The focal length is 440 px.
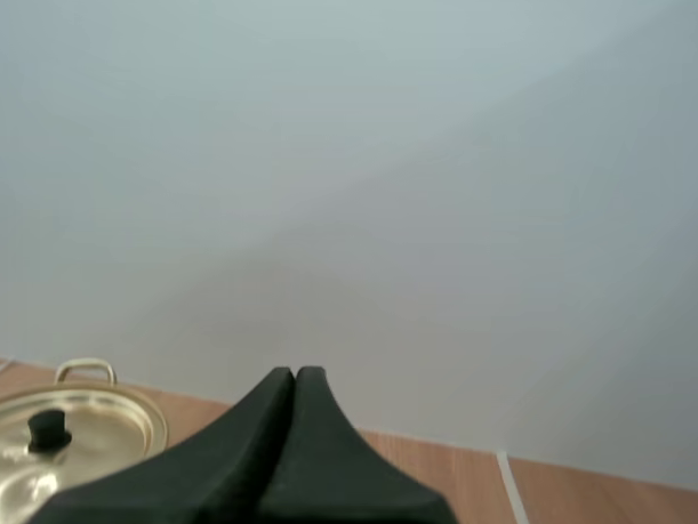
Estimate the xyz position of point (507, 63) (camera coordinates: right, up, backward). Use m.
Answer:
(0.155, 0.195, -0.433)

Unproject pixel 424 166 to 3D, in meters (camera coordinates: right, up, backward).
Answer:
(0.080, 0.101, -0.470)

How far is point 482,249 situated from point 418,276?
0.076 metres

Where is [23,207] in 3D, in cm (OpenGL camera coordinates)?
(-39.2, 6.6, -52.8)

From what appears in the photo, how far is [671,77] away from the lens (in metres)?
0.429

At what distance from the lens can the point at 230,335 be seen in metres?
0.538

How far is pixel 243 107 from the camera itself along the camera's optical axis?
1.550 feet

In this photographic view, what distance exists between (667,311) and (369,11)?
44.5cm

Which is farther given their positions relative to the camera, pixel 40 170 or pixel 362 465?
pixel 40 170

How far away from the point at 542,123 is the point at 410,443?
403 mm

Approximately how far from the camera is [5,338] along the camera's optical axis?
1.885 feet

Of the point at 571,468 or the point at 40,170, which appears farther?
the point at 571,468

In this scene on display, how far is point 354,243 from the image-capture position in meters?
0.496

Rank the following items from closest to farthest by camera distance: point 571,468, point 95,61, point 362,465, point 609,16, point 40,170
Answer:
point 362,465
point 609,16
point 95,61
point 40,170
point 571,468

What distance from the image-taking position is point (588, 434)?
520mm

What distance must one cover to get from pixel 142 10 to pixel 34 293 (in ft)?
1.202

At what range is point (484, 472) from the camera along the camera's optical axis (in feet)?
1.828

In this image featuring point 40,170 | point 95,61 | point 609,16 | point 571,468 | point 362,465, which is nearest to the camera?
point 362,465

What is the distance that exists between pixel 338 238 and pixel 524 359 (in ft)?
0.836

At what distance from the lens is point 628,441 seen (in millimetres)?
517

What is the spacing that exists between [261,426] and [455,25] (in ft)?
1.467

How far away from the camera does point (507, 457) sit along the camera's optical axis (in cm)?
56.6

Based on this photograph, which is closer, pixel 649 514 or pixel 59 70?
pixel 59 70
